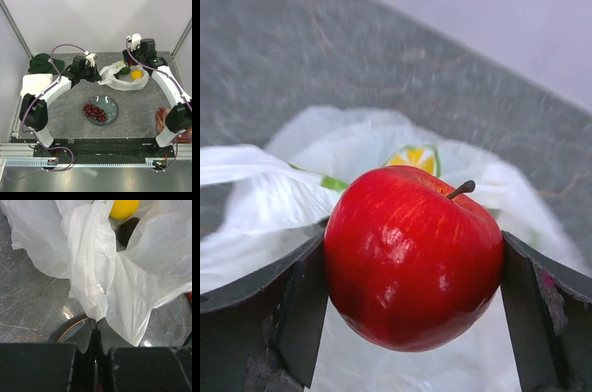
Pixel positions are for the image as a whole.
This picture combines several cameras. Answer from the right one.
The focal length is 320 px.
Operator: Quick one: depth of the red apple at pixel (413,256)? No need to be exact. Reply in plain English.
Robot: Seen from the camera, the red apple at pixel (413,256) lies at a depth of 4in.
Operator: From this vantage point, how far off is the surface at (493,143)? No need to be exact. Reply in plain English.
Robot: The z-distance from the camera to the surface at (493,143) is 17in.
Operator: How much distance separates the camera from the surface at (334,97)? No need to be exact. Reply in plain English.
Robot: From where the picture was taken, the surface at (334,97) is about 17in away.
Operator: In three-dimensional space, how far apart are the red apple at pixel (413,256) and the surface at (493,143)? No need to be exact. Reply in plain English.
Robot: distance from the red apple at pixel (413,256) to the surface at (493,143) is roughly 14in
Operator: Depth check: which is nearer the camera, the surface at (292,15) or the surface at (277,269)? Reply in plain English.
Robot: Looking at the surface at (292,15) and the surface at (277,269), what sits nearer the lens is the surface at (277,269).
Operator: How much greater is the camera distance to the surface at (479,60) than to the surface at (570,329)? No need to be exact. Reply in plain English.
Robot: Relative to the surface at (570,329), the surface at (479,60) is further back by 15in.
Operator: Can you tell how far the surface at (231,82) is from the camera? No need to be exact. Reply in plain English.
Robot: From the lens, the surface at (231,82) is about 17in away.
